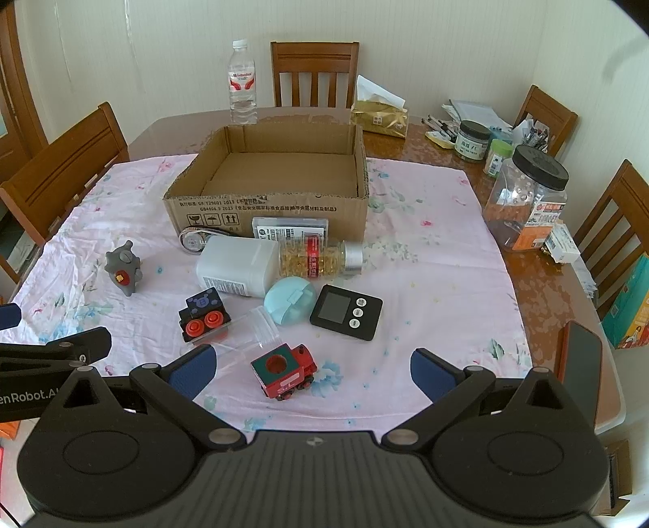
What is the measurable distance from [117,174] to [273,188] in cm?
38.3

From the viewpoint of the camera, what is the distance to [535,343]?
0.292 m

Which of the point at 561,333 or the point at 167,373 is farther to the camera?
the point at 561,333

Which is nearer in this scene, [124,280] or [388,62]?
[124,280]

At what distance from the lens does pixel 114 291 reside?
0.334 meters

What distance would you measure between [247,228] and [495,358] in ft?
1.081

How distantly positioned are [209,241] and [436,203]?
13.71 inches

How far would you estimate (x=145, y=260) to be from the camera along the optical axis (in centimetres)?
36.8

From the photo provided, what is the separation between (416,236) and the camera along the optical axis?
15.71 inches

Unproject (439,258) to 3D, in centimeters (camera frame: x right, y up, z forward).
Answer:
(16.3, 2.7, 37.3)

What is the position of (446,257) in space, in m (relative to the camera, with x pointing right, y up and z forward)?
(0.174, 0.028, 0.375)

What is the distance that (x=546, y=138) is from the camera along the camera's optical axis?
38.5cm

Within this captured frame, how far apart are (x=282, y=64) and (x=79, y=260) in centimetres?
117.7

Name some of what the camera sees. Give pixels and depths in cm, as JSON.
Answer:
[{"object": "black timer", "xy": [346, 312], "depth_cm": 31.5}, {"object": "light blue round case", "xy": [290, 301], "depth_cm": 30.5}, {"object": "open cardboard box", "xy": [268, 207], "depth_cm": 33.7}, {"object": "flat white case", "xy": [290, 230], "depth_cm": 34.2}, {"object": "tape measure", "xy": [195, 240], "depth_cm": 36.1}, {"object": "white bottle", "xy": [237, 266], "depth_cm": 31.2}]

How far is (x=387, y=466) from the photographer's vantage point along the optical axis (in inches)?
1.84

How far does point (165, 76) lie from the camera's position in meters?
1.123

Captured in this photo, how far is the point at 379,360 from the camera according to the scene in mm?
287

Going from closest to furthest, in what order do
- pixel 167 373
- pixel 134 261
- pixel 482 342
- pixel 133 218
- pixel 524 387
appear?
pixel 524 387 < pixel 167 373 < pixel 482 342 < pixel 134 261 < pixel 133 218
